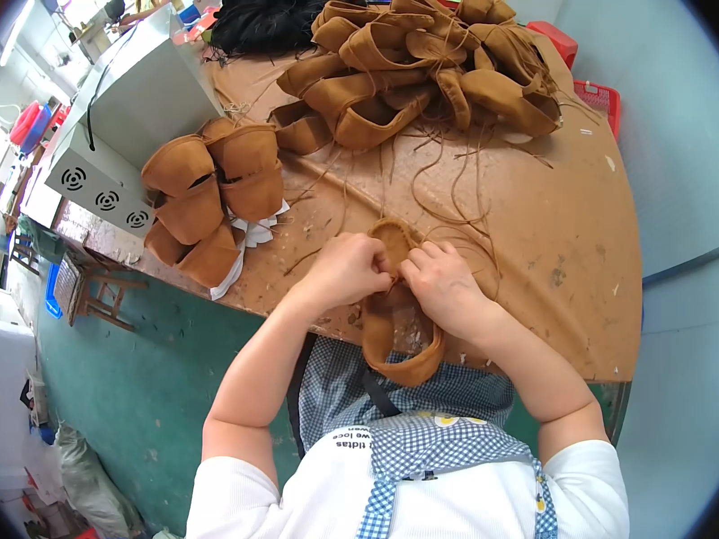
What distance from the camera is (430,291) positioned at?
0.298 m

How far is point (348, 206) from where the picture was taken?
42.3cm

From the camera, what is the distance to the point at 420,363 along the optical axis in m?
0.303

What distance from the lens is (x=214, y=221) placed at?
0.343 metres

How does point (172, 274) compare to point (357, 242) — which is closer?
point (357, 242)

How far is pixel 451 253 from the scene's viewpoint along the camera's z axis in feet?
1.071

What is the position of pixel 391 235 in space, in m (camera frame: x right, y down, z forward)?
(0.045, -0.048, 0.391)

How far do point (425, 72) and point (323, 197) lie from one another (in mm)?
299

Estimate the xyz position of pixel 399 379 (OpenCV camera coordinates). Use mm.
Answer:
(49, 130, 307)

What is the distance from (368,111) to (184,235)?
388 mm

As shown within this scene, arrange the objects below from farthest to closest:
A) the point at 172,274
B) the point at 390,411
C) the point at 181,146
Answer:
the point at 172,274, the point at 390,411, the point at 181,146

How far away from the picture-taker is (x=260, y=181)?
1.138 feet

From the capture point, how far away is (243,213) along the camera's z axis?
368 millimetres

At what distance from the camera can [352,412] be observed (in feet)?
1.341

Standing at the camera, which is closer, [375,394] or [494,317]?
[494,317]

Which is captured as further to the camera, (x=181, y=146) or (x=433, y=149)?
(x=433, y=149)

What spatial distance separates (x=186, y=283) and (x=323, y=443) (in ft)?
1.166

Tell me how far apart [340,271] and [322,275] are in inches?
0.77

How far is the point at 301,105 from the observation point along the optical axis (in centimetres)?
42.9

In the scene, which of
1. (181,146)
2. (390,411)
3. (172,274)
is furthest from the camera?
(172,274)

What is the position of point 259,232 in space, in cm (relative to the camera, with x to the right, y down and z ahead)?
(-15.8, -5.8, 41.4)

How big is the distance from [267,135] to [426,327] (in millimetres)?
347

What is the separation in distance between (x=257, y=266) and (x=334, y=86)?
0.318m
